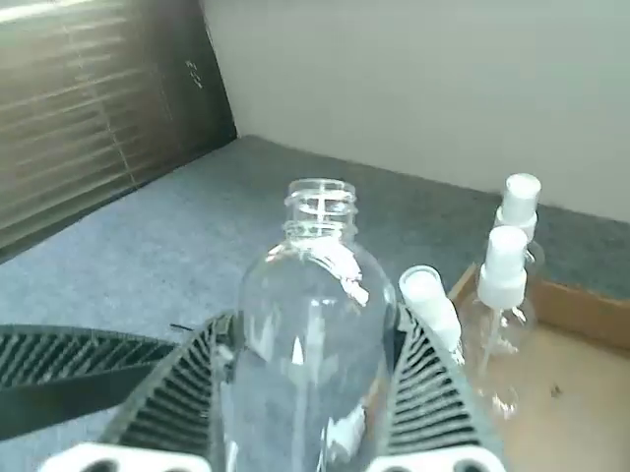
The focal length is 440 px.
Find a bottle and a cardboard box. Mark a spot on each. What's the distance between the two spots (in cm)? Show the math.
Bottle: pixel (318, 299), depth ≈ 12.4 cm
Cardboard box: pixel (569, 425), depth ≈ 27.5 cm
Offset across the image ≈ 18.2 cm
Depth offset = 27.5 - 12.4 = 15.1 cm
Distance = √(offset across the image² + depth offset²) = √(18.2² + 15.1²) = 23.6 cm
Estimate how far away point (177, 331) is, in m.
0.400
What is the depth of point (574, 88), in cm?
39.6
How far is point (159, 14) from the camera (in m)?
0.636
